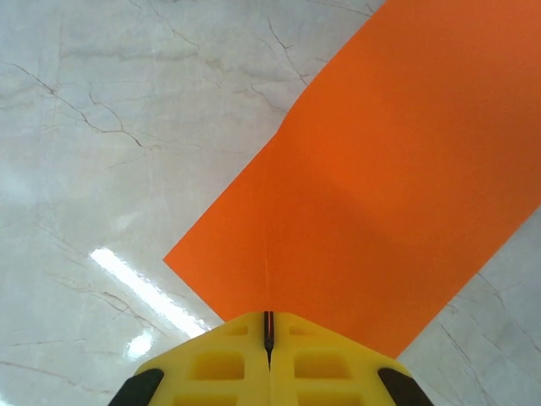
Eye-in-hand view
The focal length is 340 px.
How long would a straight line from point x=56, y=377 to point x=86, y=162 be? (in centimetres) Roughly 9.5 centimetres.
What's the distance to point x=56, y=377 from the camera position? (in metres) It's roughly 0.144 metres from the lens.
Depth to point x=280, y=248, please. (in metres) Roughly 0.139 metres from the viewpoint.
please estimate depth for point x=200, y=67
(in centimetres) It's 14.9 centimetres away.
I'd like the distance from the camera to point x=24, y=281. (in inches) Point x=24, y=281 sits about 5.9 inches away.
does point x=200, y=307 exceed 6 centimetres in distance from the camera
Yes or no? Yes.
